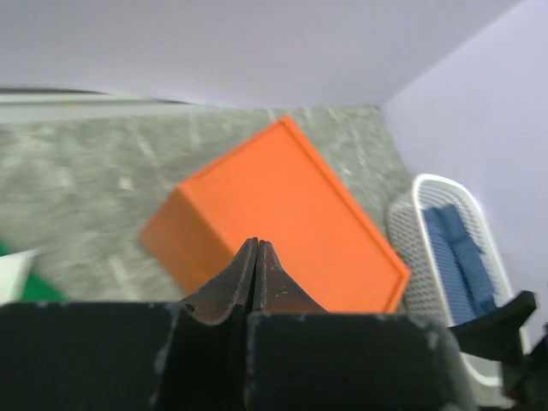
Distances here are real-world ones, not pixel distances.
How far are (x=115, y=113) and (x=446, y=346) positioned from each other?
46.7cm

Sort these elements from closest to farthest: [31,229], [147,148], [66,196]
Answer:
[31,229] → [66,196] → [147,148]

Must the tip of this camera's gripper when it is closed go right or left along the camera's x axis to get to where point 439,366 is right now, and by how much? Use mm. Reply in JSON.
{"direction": "right", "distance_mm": 21}

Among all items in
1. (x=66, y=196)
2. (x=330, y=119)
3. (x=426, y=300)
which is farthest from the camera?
(x=330, y=119)

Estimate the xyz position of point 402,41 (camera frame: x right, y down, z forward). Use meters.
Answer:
(0.219, -0.282, 0.563)

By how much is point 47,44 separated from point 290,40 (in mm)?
284

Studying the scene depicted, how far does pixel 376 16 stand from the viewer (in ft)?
1.543

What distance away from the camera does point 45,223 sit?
333 mm

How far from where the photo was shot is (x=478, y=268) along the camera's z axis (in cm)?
64.5

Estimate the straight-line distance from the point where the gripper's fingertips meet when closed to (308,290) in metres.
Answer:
0.164

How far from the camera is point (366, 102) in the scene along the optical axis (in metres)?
0.754

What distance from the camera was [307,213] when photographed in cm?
33.3

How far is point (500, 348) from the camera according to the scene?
0.351 meters

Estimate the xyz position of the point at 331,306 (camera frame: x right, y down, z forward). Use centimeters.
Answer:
(5.4, 9.0, 30.7)

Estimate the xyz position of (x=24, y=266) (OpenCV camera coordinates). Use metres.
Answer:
(-0.211, 0.050, 0.281)

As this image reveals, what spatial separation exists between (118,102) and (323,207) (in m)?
0.305

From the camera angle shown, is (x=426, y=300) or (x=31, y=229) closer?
(x=31, y=229)

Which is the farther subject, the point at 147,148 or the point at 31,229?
the point at 147,148

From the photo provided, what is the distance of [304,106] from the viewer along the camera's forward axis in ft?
2.079

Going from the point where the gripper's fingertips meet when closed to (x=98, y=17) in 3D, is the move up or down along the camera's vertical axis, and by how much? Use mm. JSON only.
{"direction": "up", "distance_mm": 198}

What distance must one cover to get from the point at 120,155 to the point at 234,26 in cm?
20.3

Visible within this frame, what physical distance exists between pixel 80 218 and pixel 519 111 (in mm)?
735

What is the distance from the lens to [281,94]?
579 millimetres

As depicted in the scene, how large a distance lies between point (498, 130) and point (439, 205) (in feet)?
0.597

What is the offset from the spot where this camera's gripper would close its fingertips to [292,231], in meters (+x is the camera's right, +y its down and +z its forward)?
(0.024, 0.005, 0.164)

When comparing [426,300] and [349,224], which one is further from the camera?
[426,300]

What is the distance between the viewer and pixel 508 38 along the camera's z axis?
0.602 m
